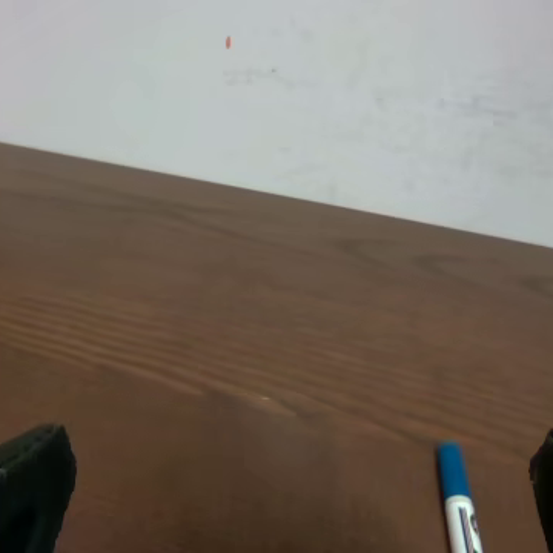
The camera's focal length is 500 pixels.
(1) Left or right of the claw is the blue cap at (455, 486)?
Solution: Hmm, right.
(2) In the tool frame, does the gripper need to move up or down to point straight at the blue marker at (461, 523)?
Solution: Go down.
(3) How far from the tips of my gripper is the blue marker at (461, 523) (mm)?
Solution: 205 mm in a straight line.
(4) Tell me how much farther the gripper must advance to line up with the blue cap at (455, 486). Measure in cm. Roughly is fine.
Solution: Approximately 13 cm.
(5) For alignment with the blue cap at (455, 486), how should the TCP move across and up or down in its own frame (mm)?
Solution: Move 87 mm right and 154 mm down.
